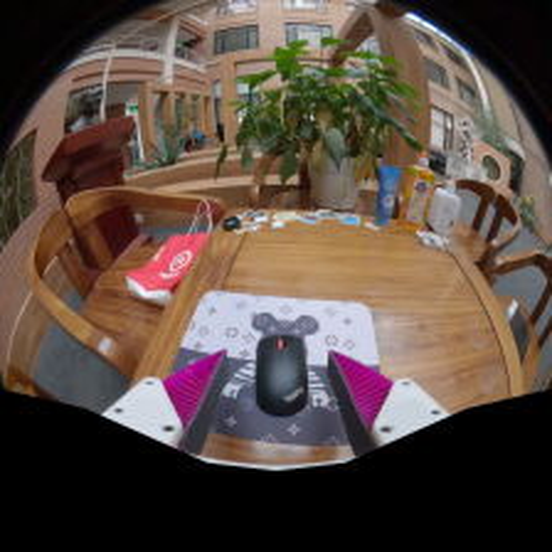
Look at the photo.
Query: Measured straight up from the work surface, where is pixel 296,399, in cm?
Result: 2.0
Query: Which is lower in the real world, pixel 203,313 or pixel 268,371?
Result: pixel 203,313
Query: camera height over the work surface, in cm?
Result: 23.6
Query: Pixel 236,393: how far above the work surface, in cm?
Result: 0.0
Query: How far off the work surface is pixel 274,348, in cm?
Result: 3.1
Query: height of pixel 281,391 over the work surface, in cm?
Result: 2.7
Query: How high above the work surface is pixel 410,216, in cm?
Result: 3.9
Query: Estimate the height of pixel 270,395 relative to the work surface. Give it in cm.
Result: 2.4
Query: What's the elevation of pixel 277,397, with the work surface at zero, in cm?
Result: 2.3
